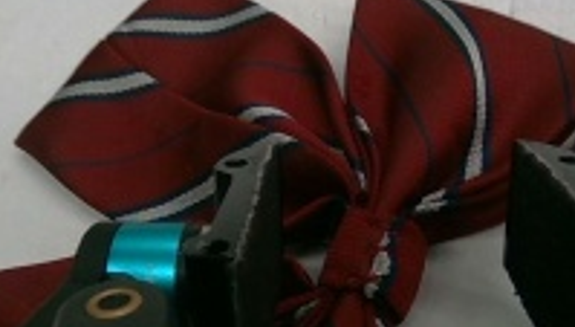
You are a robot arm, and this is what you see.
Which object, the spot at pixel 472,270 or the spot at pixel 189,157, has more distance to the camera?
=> spot at pixel 189,157
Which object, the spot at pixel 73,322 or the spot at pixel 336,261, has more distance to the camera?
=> spot at pixel 336,261
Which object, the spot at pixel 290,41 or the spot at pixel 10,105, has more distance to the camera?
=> spot at pixel 10,105
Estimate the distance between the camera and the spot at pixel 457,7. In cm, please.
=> 13.4
